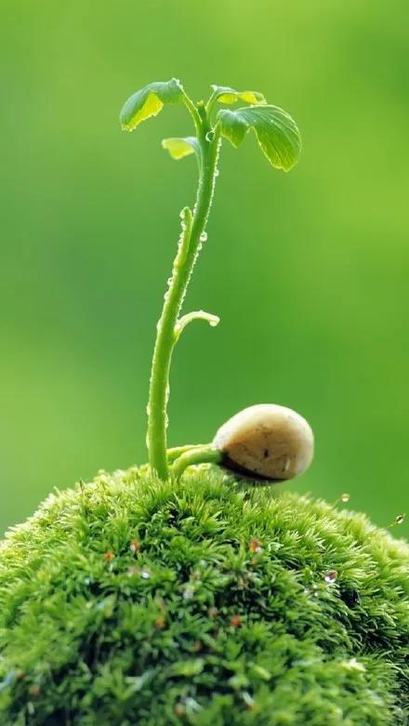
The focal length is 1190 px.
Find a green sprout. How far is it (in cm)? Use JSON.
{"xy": [195, 226], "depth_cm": 22.2}
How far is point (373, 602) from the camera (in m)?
0.213
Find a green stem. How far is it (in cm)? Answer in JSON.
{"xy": [178, 299], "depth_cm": 22.2}
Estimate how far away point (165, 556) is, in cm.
20.1
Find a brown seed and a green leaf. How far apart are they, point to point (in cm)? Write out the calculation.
Brown seed: pixel (266, 442), depth ≈ 22.2 cm
Green leaf: pixel (266, 132), depth ≈ 21.8 cm
Gap in the image plane ≈ 5.7 cm
Depth gap = 22.2 - 21.8 = 0.4 cm
Straight-line distance = √(gap in the image plane² + depth gap²) = √(5.7² + 0.4²) = 5.7 cm
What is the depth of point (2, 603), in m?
0.202
